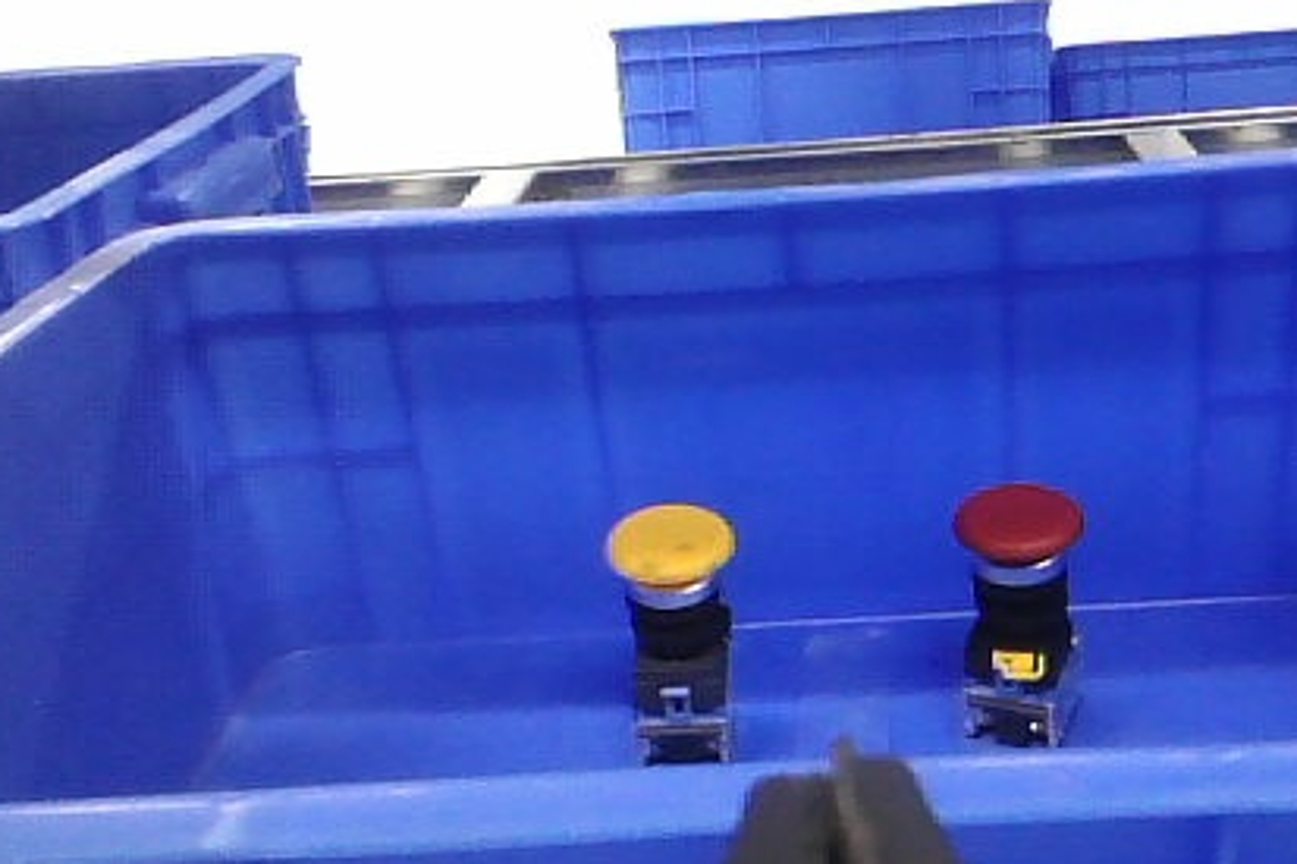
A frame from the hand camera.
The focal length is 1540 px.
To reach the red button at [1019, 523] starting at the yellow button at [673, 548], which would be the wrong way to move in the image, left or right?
left
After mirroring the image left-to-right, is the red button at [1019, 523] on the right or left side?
left
